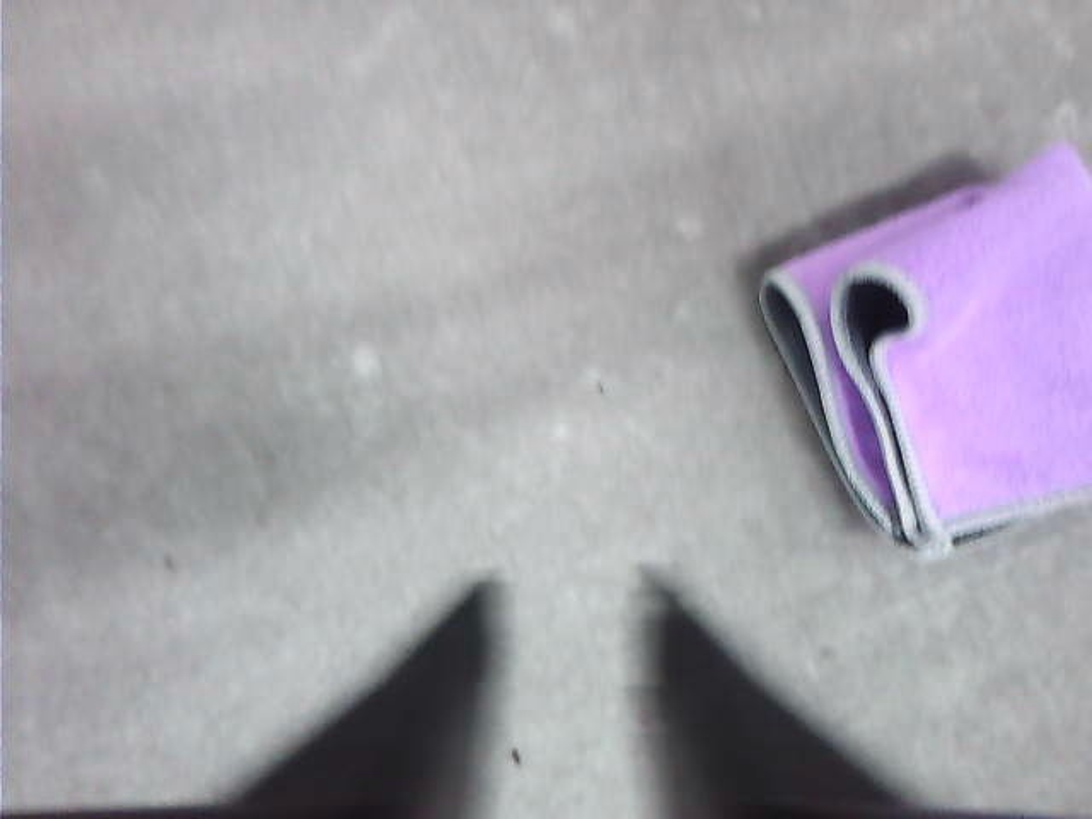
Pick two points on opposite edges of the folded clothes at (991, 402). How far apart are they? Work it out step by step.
True size: about 12.3 cm
Edges: (911, 209), (1038, 514)
Size in the image = sqrt((1038 - 911)^2 + (514 - 209)^2) = 330 px
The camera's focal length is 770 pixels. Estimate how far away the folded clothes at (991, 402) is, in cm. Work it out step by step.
Depth = focal length * true size / size in the image = 770 * 12.3 / 330 = 28.7 cm
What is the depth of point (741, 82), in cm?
30.1
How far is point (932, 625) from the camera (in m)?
0.287
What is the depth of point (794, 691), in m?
0.274
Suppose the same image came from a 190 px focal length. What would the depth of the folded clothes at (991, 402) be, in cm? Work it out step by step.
Depth = focal length * true size / size in the image = 190 * 12.3 / 330 = 7.1 cm
